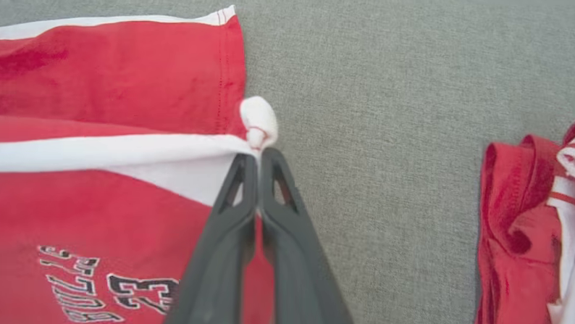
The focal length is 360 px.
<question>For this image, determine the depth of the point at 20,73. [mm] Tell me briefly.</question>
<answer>Looks like 239 mm.</answer>
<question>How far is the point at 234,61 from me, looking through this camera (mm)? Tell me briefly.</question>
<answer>Looks like 251 mm.</answer>
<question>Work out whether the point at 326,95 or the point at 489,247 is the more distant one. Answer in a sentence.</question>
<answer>It's the point at 326,95.</answer>
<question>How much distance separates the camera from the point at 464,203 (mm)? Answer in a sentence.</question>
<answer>The camera is 220 mm from the point at 464,203.</answer>
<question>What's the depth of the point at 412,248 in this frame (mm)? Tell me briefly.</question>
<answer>209 mm.</answer>
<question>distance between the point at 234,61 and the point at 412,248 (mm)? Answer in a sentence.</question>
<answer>I'd say 170 mm.</answer>
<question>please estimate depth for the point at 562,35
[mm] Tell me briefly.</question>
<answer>291 mm from the camera.</answer>
